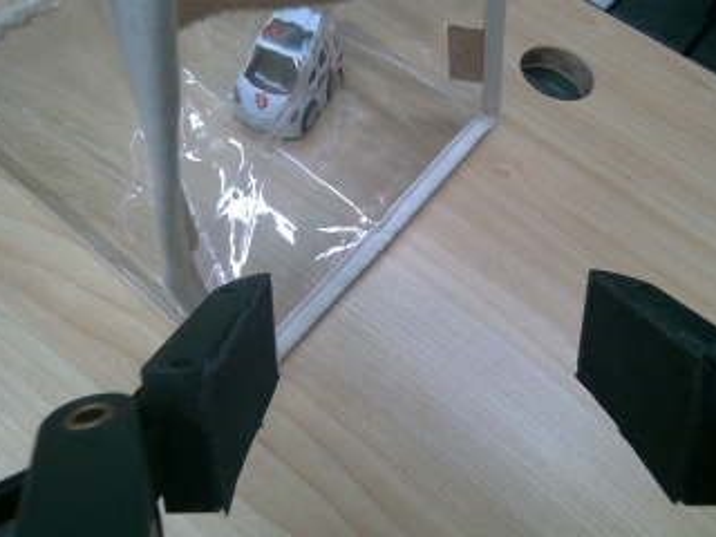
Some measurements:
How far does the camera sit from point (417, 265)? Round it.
Approx. 23 cm
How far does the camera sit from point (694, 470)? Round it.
Approx. 7 cm
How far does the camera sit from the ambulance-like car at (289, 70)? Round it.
Approx. 24 cm
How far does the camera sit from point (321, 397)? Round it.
Approx. 20 cm
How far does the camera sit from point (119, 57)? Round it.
Approx. 28 cm
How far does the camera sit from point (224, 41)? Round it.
Approx. 29 cm
